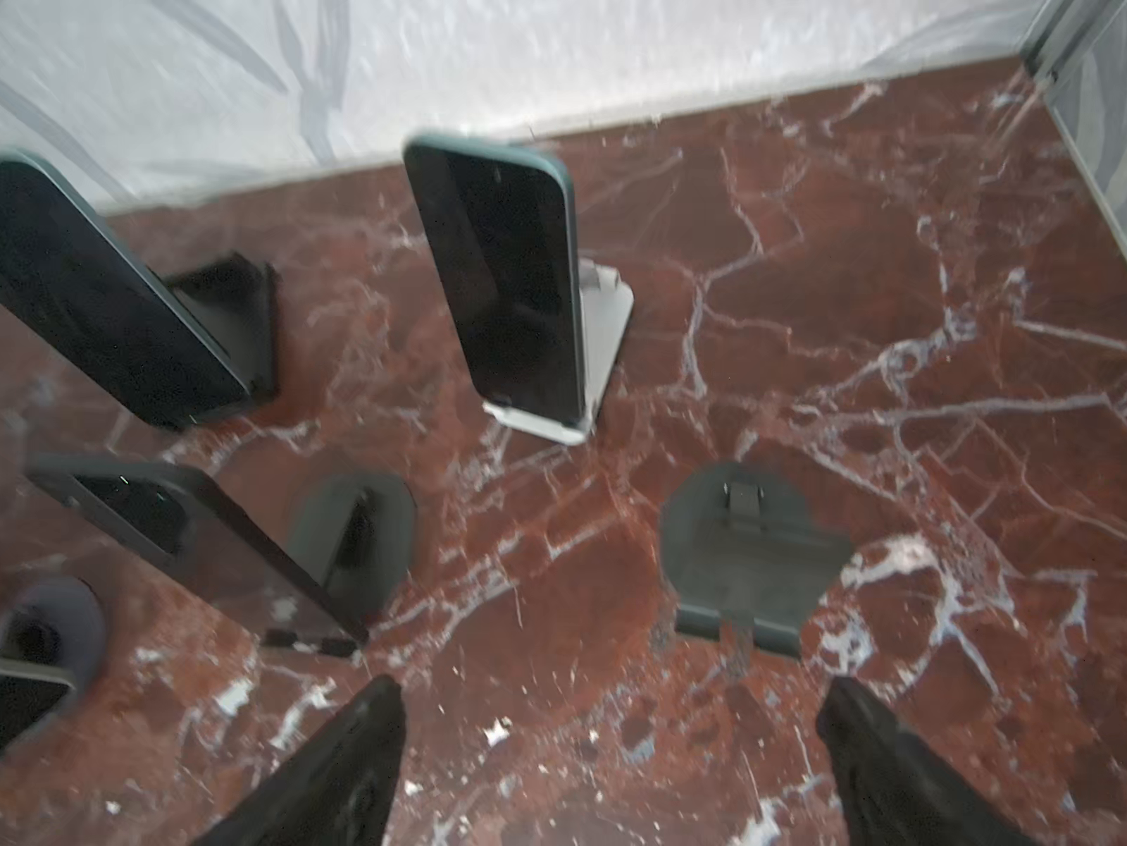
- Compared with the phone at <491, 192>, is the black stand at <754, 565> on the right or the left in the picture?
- right
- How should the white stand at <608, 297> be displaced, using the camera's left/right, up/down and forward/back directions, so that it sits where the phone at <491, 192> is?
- left by 4.5 cm, up by 0.5 cm, back by 13.4 cm
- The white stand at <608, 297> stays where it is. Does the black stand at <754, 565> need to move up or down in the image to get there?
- up
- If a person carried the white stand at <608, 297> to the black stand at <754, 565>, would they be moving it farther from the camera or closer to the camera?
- closer
